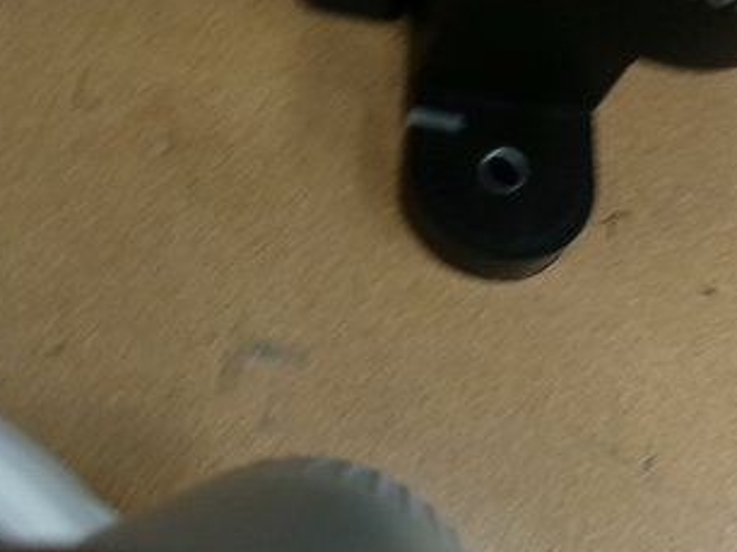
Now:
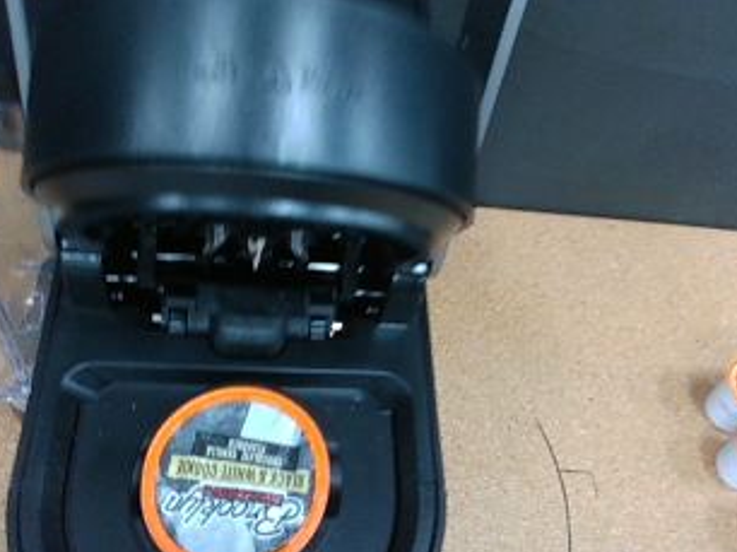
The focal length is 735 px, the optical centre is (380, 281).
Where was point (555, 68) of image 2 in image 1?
out of view
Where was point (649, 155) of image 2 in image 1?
out of view
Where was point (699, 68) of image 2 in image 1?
out of view
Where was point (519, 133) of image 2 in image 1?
out of view
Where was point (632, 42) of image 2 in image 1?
out of view
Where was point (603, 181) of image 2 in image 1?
out of view
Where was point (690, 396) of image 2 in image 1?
out of view
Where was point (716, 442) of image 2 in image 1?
out of view
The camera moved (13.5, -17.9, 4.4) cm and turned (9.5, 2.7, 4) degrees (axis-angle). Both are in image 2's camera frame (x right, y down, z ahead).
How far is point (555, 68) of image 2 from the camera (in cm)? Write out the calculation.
Match in image 1: out of view, so can't triangulate
Depth by eye ≈ 49.4 cm
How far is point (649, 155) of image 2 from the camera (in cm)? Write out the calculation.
Match in image 1: out of view, so can't triangulate
Depth by eye ≈ 57.0 cm
